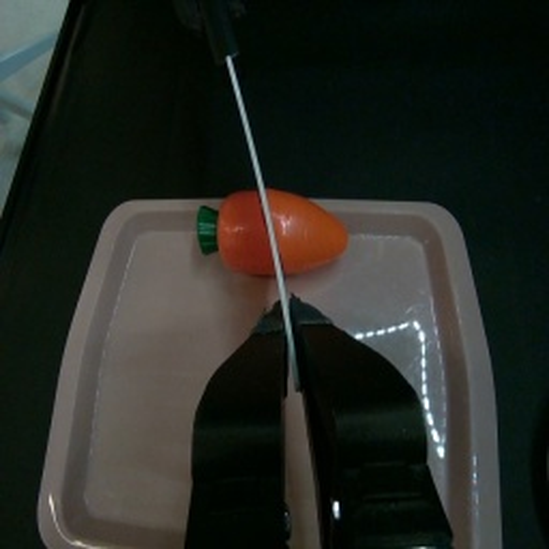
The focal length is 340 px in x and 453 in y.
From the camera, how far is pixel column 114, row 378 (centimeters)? 20.0
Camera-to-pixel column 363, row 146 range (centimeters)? 23.0
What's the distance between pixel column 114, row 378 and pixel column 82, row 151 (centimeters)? 14.9
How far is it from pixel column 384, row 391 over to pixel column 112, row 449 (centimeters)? 16.8
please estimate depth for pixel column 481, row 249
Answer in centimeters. 19.7
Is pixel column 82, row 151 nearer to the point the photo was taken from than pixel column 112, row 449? No
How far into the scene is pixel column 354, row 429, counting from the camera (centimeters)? 7.2
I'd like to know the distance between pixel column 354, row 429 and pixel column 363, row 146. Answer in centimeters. 18.7
